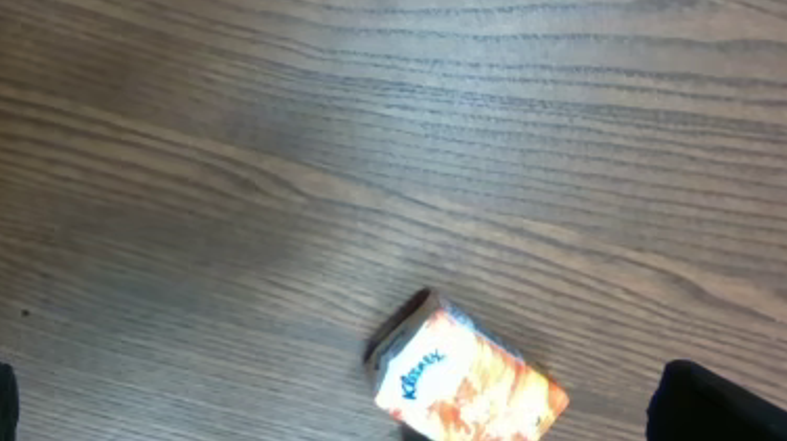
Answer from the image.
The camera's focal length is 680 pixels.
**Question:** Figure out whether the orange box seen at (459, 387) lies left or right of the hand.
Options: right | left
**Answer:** right

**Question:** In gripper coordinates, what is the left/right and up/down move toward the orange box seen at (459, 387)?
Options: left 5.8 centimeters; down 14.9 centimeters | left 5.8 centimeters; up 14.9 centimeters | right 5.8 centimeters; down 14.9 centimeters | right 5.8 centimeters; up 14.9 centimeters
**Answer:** right 5.8 centimeters; down 14.9 centimeters

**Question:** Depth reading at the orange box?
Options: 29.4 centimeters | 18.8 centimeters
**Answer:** 29.4 centimeters

